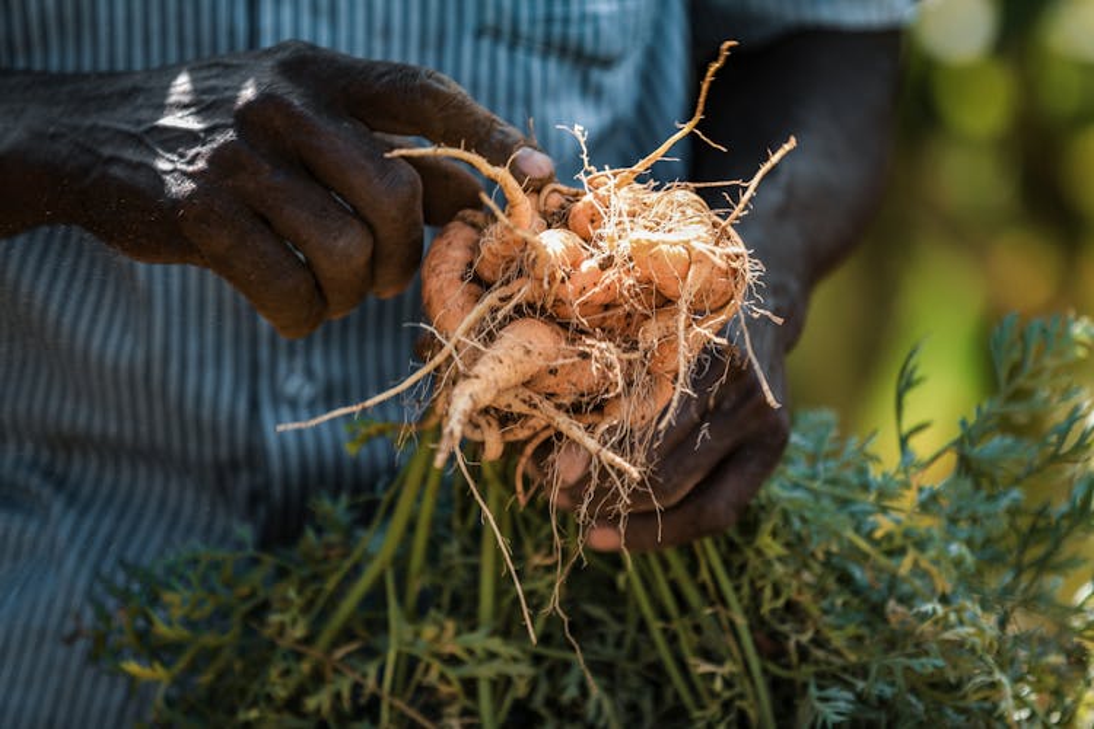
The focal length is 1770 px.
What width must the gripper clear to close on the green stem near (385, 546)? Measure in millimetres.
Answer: 6
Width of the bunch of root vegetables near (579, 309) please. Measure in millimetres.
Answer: 126
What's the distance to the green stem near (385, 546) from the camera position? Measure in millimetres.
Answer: 663
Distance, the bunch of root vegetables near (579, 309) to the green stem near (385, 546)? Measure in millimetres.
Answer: 120
